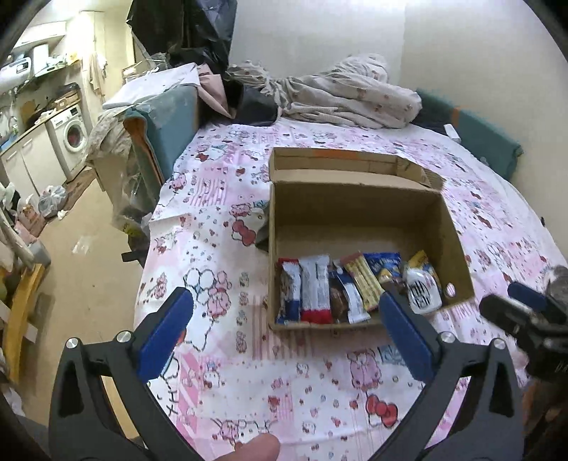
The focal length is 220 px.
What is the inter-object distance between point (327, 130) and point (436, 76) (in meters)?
1.335

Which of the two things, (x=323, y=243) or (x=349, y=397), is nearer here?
(x=349, y=397)

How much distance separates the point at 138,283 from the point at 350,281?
0.944m

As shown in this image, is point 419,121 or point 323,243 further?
point 419,121

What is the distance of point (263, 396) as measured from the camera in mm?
208

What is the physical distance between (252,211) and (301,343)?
0.270m

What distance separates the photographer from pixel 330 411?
0.635 ft

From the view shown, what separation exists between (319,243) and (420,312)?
0.196 meters

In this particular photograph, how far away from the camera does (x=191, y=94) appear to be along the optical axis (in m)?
0.645

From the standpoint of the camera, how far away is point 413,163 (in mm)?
391

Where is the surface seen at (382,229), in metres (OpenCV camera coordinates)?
(0.178, 0.004, 0.376)

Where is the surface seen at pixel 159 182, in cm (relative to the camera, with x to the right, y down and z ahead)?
(-31.5, -11.4, 47.6)

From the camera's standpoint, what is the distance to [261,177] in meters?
0.540

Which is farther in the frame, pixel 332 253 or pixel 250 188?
pixel 250 188

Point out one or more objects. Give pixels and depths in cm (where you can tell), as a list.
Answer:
- washing machine (69, 137)
- bedsheet (220, 199): 48.1 cm
- cardboard box (359, 209): 34.0 cm

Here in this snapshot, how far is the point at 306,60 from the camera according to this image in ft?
4.019

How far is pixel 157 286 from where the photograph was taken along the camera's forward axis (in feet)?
1.042

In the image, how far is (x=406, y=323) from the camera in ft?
0.254
